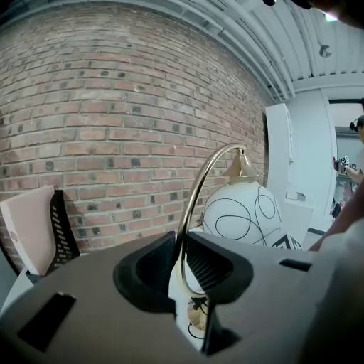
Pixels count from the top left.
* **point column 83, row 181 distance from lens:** 33 cm
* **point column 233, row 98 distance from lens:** 71 cm
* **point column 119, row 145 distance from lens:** 38 cm
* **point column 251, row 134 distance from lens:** 90 cm
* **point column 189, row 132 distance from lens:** 54 cm
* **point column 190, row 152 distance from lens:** 56 cm
